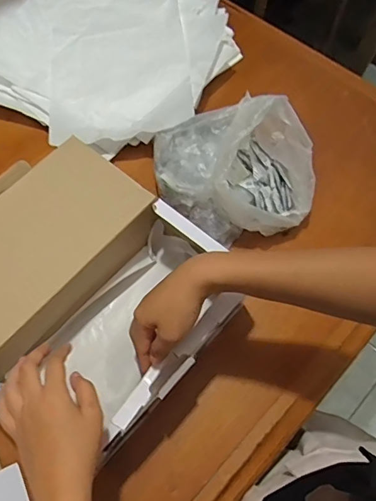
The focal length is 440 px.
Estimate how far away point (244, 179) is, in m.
0.510
